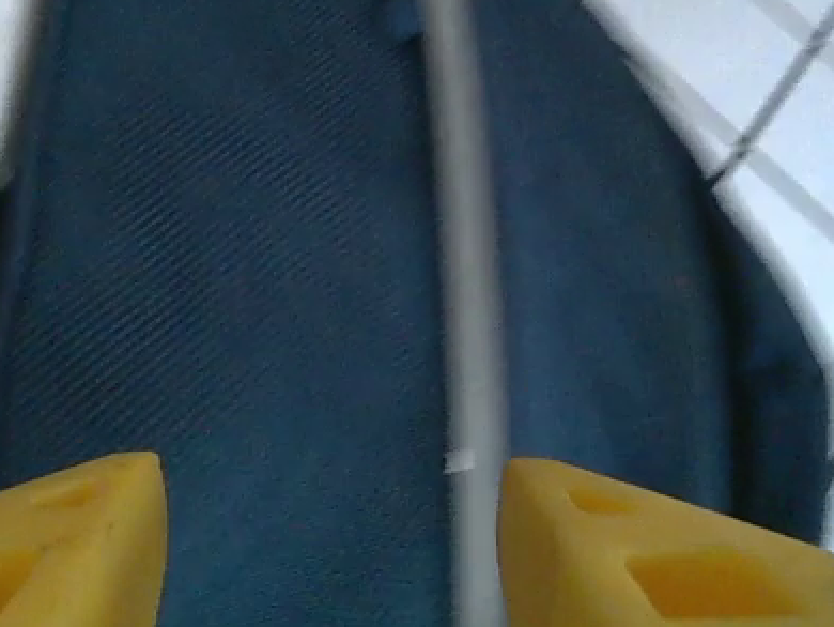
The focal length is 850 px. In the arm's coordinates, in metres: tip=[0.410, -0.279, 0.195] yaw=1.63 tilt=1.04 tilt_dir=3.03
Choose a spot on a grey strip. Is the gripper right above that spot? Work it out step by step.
Grey strip: at (462, 315)
Spot straight below the gripper: (205, 589)
Error right in the image ~ 0.056 m
Error up in the image ~ 0.062 m
Image right, in the arm's axes = (cos(yaw), sin(yaw)) = (cos(1.63), sin(1.63)) = (-0.059, 0.998)
Image up, in the arm's axes = (-sin(yaw), cos(yaw)) = (-0.998, -0.059)
Move = error right * image right + error up * image up = 0.056 * (-0.059, 0.998) + 0.062 * (-0.998, -0.059) = (-0.065, 0.052) m
Target = tip + move = (0.410, -0.279) + (-0.065, 0.052) = (0.345, -0.227) m
Distance to move = sqrt((-0.065)**2 + 0.052**2) = 0.083 m
Lined up (within 0.02 m)? 0.083 >= 0.02, so no
